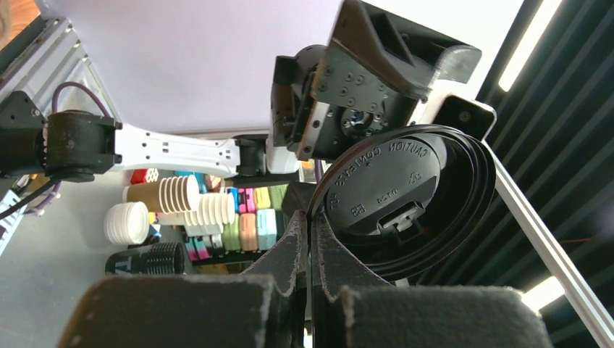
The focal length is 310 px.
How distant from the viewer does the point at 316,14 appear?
63.6 cm

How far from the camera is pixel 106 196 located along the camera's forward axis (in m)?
0.669

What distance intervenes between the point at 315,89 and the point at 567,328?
273.1 cm

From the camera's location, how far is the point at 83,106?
2.009 ft

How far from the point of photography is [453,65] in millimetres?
193

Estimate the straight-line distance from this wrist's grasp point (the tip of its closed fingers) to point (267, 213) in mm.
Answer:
4019

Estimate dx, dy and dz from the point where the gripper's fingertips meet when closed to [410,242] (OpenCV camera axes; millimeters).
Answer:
(57, 20, 28)

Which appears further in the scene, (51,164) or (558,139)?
(558,139)

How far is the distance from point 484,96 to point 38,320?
2.833 m

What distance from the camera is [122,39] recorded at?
0.623 meters

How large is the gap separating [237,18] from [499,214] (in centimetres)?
242.0

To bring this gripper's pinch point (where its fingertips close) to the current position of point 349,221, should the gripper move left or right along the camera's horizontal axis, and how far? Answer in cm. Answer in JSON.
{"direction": "right", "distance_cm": 2.0}

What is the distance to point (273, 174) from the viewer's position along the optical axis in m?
0.583

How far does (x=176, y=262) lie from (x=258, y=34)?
514 mm

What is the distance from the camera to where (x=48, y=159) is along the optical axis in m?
0.381

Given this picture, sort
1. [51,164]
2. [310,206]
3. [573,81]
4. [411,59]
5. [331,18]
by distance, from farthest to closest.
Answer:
[573,81]
[331,18]
[51,164]
[411,59]
[310,206]

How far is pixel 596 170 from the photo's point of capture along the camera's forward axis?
185.8 cm

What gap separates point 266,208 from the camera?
13.640 feet

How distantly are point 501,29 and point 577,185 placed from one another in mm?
1829

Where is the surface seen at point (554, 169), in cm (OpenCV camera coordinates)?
(163.7, -5.2, 209.1)

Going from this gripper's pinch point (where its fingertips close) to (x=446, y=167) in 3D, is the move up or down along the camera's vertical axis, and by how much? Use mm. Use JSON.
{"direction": "up", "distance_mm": 23}

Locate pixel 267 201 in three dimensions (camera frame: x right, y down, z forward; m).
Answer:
(-0.602, 0.331, 4.188)

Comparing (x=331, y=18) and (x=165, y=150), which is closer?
(x=165, y=150)

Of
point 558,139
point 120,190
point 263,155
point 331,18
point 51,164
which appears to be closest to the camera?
point 51,164

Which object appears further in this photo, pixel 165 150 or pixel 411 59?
pixel 165 150

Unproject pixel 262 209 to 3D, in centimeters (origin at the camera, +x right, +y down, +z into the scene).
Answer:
(-66.3, 42.3, 414.1)

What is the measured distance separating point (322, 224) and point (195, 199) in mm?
730
